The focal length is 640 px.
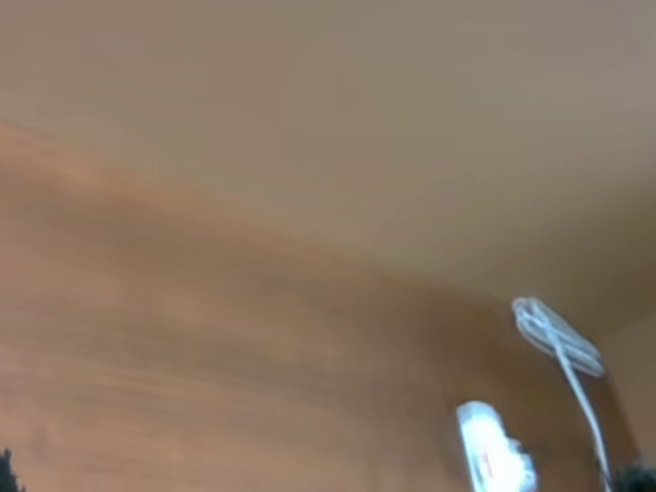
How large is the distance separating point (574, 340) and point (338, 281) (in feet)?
1.598

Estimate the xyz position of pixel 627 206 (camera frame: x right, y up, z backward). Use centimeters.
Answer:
(40.5, 5.3, -86.3)

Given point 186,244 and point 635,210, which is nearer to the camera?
point 186,244

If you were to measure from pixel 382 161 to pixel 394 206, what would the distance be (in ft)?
0.281

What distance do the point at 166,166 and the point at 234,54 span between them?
169 mm

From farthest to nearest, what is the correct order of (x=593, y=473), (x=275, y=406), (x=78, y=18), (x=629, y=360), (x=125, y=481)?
(x=629, y=360), (x=593, y=473), (x=275, y=406), (x=78, y=18), (x=125, y=481)

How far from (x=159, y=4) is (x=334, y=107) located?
203 mm

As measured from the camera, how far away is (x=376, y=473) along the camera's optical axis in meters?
0.672

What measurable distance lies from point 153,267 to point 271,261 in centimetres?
15.6

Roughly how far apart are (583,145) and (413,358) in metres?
0.332

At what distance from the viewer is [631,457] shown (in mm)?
988

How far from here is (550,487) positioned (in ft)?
2.720

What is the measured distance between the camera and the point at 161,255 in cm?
67.2

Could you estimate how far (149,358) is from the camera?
23.29 inches

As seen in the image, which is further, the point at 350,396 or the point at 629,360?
the point at 629,360

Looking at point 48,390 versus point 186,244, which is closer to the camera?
point 48,390

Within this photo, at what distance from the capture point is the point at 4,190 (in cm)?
60.7

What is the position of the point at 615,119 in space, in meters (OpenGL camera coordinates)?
(0.330, 0.145, -0.735)

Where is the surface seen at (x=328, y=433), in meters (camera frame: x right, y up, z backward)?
(0.001, -0.196, -0.664)

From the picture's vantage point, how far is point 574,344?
106.5cm

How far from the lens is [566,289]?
1018 millimetres

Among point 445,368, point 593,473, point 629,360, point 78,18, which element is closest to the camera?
point 78,18

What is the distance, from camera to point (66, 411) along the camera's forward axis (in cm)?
51.9
